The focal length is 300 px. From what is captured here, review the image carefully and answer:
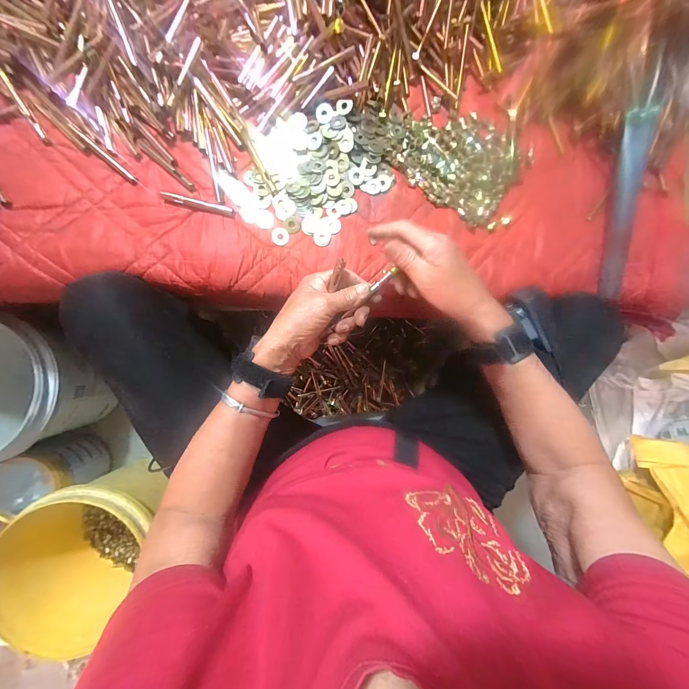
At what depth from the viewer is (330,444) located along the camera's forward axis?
0.38 m

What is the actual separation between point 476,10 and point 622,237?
0.37 metres

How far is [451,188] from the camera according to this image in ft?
1.40

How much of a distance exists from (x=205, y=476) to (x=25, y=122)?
1.605ft

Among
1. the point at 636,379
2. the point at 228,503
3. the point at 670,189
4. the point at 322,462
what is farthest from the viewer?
the point at 636,379

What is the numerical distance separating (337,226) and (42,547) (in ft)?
2.89

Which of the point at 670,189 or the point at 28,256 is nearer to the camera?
the point at 28,256

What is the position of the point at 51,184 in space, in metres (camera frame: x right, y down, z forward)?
(-0.367, -0.201, 0.374)

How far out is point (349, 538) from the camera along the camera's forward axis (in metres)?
0.24

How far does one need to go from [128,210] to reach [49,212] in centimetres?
9.1

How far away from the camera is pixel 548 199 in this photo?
44.2 centimetres

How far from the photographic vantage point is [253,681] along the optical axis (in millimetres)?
156

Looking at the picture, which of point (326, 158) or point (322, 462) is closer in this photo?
point (322, 462)

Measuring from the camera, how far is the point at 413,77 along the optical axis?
0.43 metres

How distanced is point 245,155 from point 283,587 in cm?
47.5

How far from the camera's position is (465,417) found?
463mm

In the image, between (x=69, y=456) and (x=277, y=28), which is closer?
(x=277, y=28)

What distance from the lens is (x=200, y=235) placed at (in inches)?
15.38

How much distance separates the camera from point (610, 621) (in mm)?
180

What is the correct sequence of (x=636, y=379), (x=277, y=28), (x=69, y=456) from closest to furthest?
(x=277, y=28)
(x=69, y=456)
(x=636, y=379)

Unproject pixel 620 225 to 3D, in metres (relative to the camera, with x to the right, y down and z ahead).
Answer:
(0.372, -0.161, 0.406)

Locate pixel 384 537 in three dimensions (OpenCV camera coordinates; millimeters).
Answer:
(32, 153, 238)

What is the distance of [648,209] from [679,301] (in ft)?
0.48
